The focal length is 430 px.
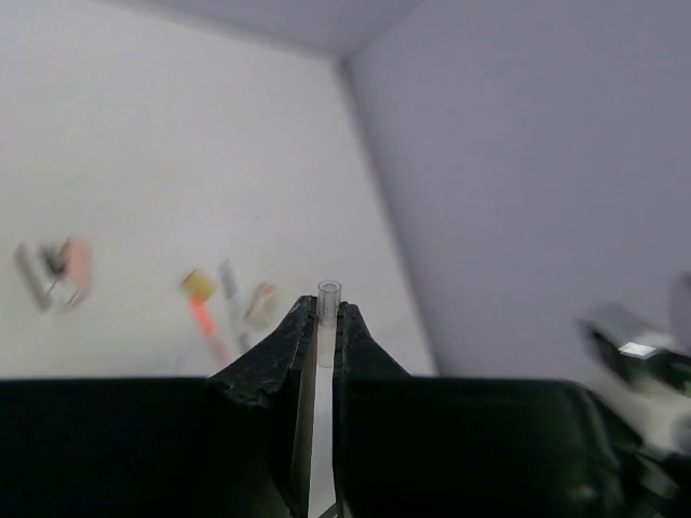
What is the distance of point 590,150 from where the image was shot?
0.616 meters

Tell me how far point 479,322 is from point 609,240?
0.253m

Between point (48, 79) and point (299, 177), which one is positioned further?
point (299, 177)

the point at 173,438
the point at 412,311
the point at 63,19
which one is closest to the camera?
the point at 173,438

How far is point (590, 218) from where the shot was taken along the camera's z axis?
0.633 metres

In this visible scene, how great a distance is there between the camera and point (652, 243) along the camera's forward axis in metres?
0.586

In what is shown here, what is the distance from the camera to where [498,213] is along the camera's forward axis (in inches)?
28.27

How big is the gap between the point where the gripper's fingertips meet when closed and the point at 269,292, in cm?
42.1

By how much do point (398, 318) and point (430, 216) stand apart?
202 millimetres

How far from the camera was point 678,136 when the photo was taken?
0.549 m

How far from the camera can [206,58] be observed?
0.610 metres

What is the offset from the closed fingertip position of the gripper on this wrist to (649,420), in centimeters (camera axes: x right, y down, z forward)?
(18.0, 7.4, 9.1)

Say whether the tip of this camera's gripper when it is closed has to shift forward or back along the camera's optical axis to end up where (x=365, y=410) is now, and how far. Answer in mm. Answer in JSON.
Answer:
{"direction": "back", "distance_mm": 117}

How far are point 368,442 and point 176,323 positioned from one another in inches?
19.00

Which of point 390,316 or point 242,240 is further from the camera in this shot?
point 390,316

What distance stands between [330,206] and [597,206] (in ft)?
1.341

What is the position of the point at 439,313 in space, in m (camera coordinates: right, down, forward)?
(0.182, 0.098, 0.820)

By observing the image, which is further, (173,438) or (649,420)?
(649,420)

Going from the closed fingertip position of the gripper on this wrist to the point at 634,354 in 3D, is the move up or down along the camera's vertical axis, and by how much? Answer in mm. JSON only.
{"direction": "down", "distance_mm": 35}

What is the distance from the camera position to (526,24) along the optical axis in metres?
0.641

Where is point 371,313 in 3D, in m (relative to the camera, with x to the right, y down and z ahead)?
(0.044, 0.085, 0.715)

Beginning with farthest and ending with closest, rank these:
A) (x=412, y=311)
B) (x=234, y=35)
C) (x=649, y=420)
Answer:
(x=412, y=311)
(x=234, y=35)
(x=649, y=420)

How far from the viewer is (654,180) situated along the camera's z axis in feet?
1.881

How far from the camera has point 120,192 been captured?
18.40 inches

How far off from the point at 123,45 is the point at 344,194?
388 mm

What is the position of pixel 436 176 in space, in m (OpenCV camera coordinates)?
(0.167, -0.158, 0.776)

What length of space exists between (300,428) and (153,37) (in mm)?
632
